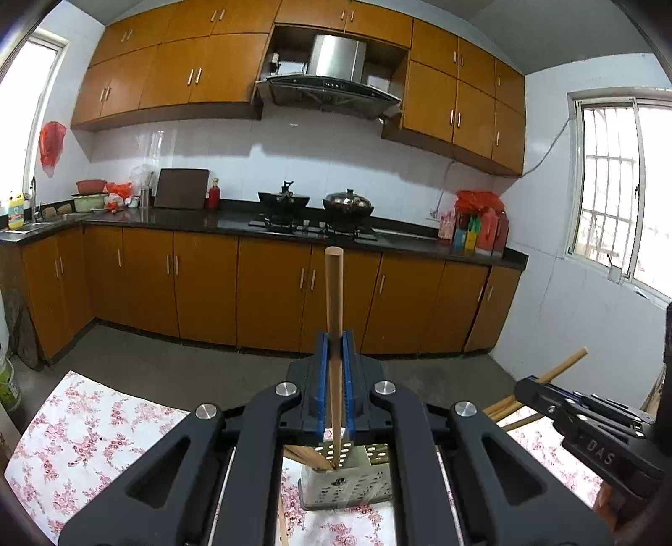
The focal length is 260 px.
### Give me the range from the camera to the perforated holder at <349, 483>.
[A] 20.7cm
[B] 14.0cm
A

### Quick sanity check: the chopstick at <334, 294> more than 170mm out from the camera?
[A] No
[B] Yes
A

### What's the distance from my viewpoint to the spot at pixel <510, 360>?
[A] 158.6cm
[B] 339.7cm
A

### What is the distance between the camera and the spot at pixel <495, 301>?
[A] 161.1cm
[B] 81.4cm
A

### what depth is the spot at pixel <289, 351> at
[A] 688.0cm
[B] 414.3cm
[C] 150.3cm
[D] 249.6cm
C

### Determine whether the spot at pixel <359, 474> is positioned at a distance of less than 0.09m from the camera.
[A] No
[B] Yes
A

